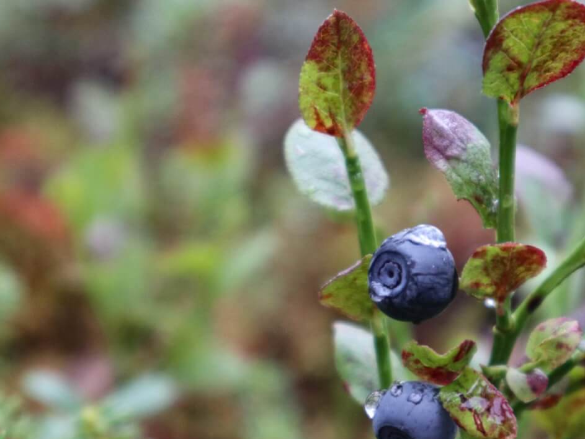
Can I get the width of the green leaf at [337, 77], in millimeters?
6 mm.

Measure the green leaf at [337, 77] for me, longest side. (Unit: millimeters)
10 mm.

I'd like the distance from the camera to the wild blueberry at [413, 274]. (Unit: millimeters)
94 mm.

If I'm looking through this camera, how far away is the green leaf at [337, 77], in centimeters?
9.9 cm.

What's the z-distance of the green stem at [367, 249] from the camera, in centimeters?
10.2 cm.

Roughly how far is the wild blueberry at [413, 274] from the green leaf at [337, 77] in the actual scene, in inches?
0.7 in.

